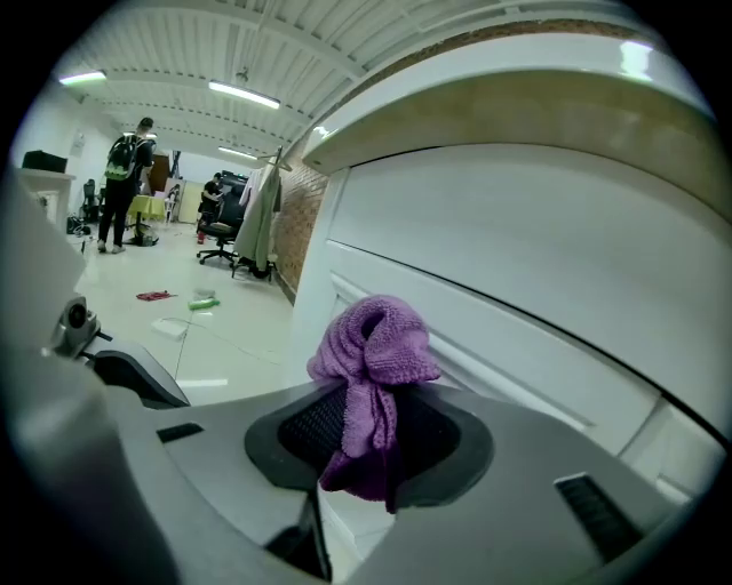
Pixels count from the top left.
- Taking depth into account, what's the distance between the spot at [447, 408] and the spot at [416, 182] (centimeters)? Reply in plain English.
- approx 13.8 cm
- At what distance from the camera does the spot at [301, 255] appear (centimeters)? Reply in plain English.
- That's 150.4 cm.
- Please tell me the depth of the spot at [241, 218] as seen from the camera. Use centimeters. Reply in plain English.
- 190.1 cm.
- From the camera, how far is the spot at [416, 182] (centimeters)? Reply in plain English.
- Approximately 10.9 cm.
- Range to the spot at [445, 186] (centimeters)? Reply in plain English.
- 9.3 cm from the camera.
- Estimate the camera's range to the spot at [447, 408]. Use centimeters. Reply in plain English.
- The depth is 6.2 cm.
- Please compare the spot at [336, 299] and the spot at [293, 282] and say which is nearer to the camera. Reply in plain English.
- The spot at [336, 299] sits closer.
